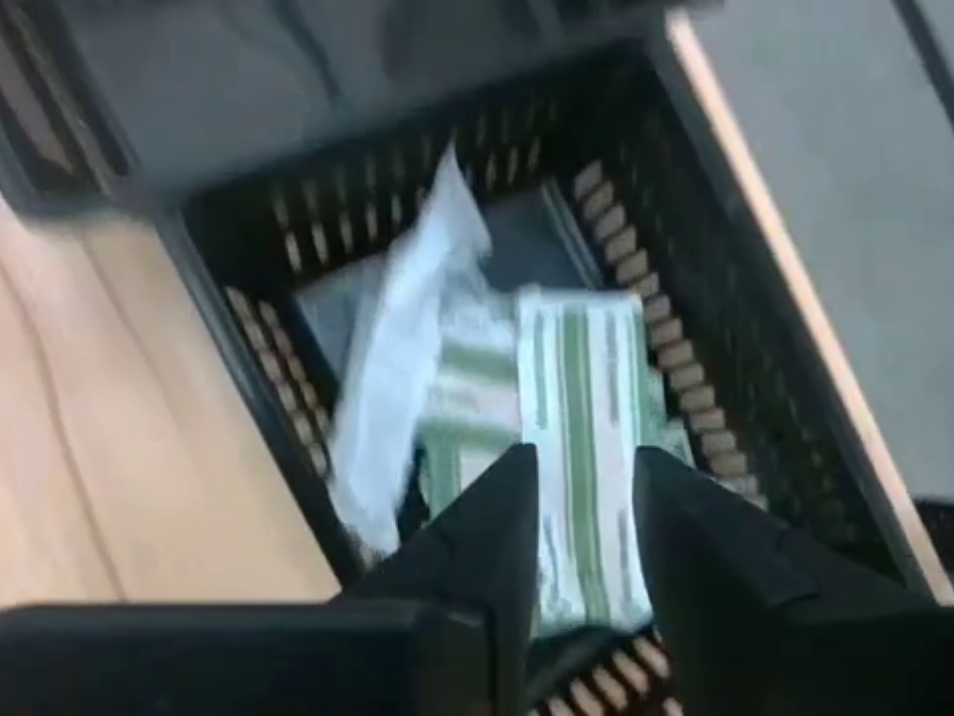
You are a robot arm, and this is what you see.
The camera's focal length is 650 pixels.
**Please report the up or down distance, in the wrist camera image, between the gripper's pointing line and the black basket at pixel (575, 126).
(A) down by 5.3 cm
(B) up by 5.3 cm**
(B)

**The black basket at pixel (575, 126) — depth?
(A) 17.2 cm
(B) 34.8 cm**
(A)

